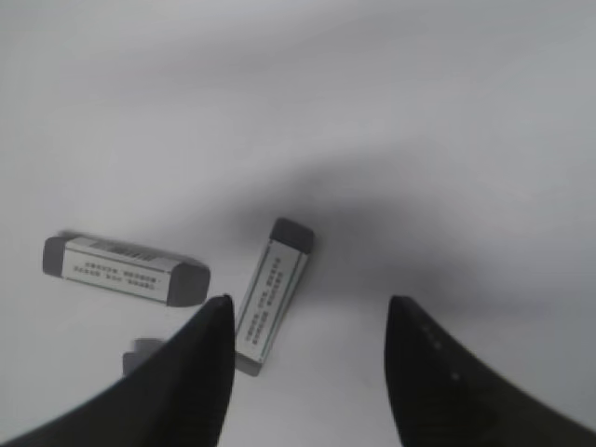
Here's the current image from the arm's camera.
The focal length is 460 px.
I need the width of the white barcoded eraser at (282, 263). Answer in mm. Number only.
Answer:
16
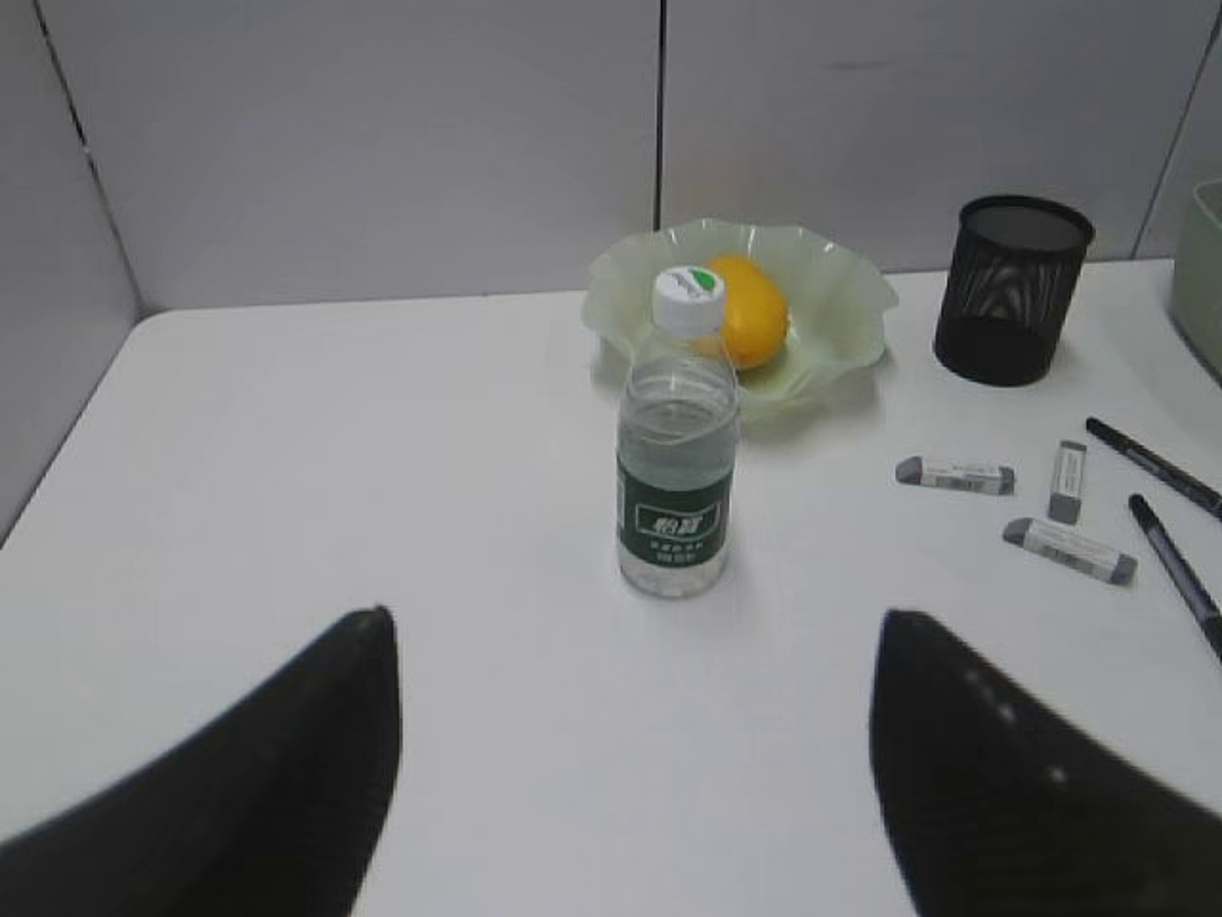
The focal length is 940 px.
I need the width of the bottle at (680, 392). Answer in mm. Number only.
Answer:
56
